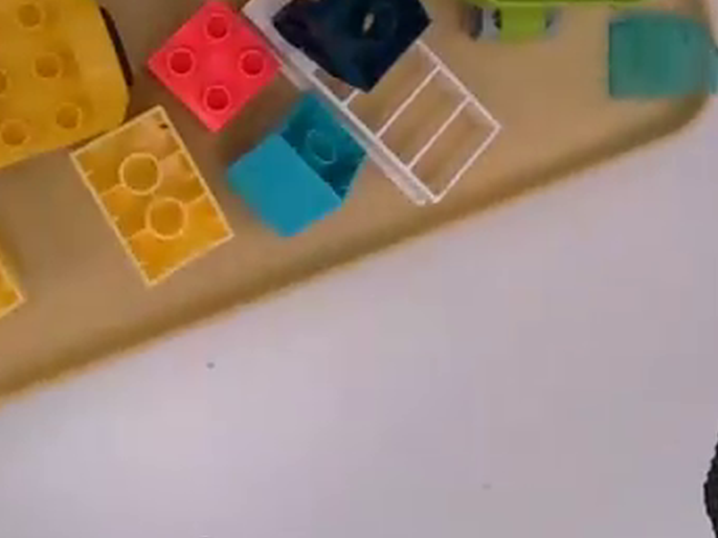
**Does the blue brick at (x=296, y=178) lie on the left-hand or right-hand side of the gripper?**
Left

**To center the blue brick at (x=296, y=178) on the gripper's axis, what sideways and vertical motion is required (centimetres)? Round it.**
Left by 1cm, down by 5cm

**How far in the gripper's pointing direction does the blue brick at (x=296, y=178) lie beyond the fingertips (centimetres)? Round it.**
17cm

